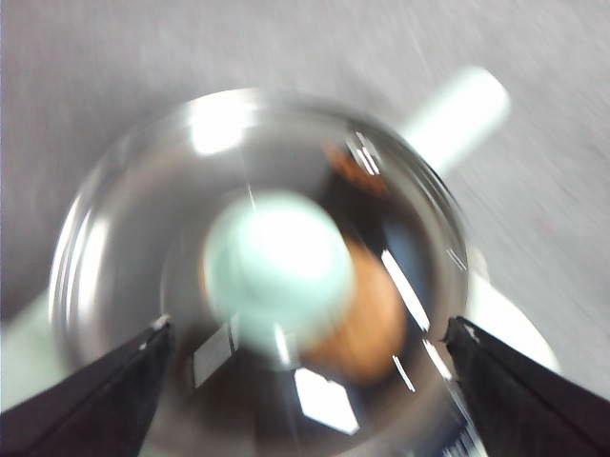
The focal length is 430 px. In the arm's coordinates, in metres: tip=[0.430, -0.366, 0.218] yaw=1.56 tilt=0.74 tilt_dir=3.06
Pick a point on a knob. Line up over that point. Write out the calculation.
Knob: pixel (276, 267)
Spot straight below the gripper: (308, 349)
Error right in the image ≈ -0.011 m
Error up in the image ≈ 0.021 m
Image right, in the arm's axes = (cos(yaw), sin(yaw)) = (cos(1.56), sin(1.56)) = (0.011, 1.000)
Image up, in the arm's axes = (-sin(yaw), cos(yaw)) = (-1.000, 0.011)
Move = error right × image right + error up × image up = -0.011 × (0.011, 1.000) + 0.021 × (-1.000, 0.011) = (-0.021, -0.011) m
Goal = tip + move = (0.430, -0.366) + (-0.021, -0.011) = (0.409, -0.377) m
Length of the move = √((-0.021)² + (-0.011)²) = 0.024 m
Already lined up (within 0.02 m)? 0.024 ≥ 0.02, so no
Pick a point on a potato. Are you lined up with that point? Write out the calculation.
Potato: pixel (367, 319)
Spot straight below the gripper: (308, 349)
Error right in the image ≈ 0.025 m
Error up in the image ≈ 0.012 m
Image right, in the arm's axes = (cos(yaw), sin(yaw)) = (cos(1.56), sin(1.56)) = (0.011, 1.000)
Image up, in the arm's axes = (-sin(yaw), cos(yaw)) = (-1.000, 0.011)
Move = error right × image right + error up × image up = 0.025 × (0.011, 1.000) + 0.012 × (-1.000, 0.011) = (-0.012, 0.025) m
Goal = tip + move = (0.430, -0.366) + (-0.012, 0.025) = (0.418, -0.341) m
Length of the move = √((-0.012)² + 0.025²) = 0.028 m
Lined up (within 0.02 m)? 0.028 ≥ 0.02, so no
